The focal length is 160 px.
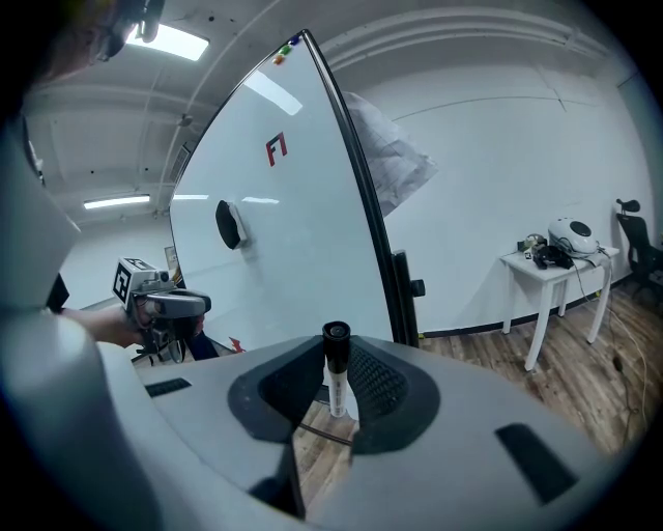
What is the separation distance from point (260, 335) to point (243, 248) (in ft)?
0.88

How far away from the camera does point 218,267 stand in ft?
1.49

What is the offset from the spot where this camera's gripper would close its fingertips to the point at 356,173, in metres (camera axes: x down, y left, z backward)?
(-0.181, -0.040, -0.101)

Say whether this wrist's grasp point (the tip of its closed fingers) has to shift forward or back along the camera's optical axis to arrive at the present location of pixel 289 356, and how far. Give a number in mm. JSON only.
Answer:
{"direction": "back", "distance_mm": 34}

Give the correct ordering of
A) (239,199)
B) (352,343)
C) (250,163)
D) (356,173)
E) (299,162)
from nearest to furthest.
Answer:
(352,343) < (356,173) < (299,162) < (250,163) < (239,199)

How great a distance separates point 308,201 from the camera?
0.26 meters

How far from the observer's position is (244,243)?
35.6cm

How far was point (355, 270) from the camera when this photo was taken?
0.25 meters

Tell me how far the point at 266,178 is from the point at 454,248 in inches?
56.51

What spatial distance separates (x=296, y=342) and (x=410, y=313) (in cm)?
17.9

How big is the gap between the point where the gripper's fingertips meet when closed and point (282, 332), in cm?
31.9

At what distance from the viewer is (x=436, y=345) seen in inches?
48.50

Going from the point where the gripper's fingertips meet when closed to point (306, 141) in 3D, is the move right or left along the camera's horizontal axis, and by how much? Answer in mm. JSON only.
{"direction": "left", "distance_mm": 42}

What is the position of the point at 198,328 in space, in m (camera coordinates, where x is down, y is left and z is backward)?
(0.123, 0.251, -0.222)

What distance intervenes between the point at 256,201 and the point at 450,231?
1.41 m

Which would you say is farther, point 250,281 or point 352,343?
point 250,281

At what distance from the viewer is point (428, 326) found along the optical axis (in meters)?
1.35

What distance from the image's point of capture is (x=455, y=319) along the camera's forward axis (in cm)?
122.1

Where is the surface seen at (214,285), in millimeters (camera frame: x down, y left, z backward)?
(91, 451, -504)

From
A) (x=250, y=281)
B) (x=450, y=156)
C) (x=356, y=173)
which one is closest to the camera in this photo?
(x=356, y=173)

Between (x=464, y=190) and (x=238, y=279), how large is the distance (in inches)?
63.16

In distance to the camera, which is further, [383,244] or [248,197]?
[248,197]

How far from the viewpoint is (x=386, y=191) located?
225 mm

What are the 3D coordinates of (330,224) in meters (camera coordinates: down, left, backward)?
(-0.060, 0.005, -0.247)

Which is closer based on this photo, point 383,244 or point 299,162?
point 383,244

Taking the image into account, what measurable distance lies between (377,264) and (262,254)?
0.25 meters

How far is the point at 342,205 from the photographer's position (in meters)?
0.23
